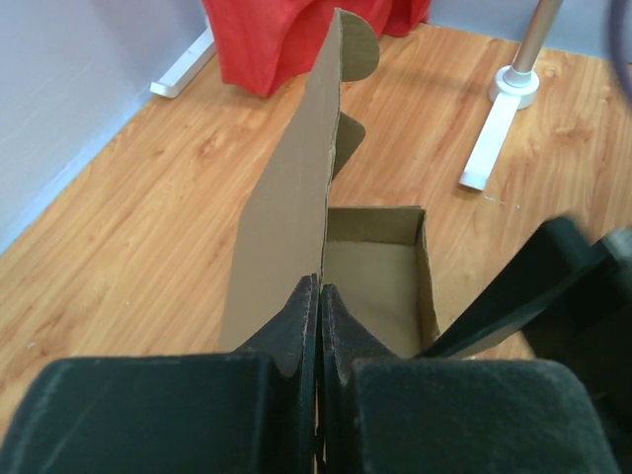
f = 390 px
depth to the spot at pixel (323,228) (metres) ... 0.152
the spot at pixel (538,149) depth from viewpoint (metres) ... 0.480
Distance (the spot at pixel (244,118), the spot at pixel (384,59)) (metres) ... 0.235
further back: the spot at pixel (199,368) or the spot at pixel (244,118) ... spot at pixel (244,118)
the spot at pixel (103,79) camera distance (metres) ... 0.547
